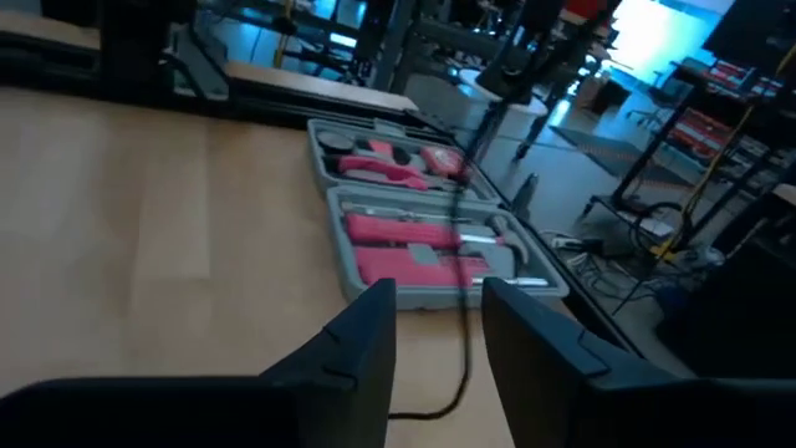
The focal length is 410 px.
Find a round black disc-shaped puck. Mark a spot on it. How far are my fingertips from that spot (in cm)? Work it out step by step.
Where the fingertips would meet: pixel (440, 294), depth ≈ 10.9 cm
Round black disc-shaped puck: pixel (336, 142), depth ≈ 42.5 cm
Forward = object depth − fingertip depth = 42.5 − 10.9 = 31.6 cm
Right of the fingertips ≈ -7.9 cm
Down from the fingertips ≈ -10.5 cm
Straight-line distance = √(forward² + right² + down²) = √(31.6² + (-7.9)² + (-10.5)²) = 34.2 cm
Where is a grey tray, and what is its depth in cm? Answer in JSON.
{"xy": [418, 298], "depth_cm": 28.8}
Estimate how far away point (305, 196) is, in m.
0.369
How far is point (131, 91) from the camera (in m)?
0.380
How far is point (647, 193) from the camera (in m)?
2.984
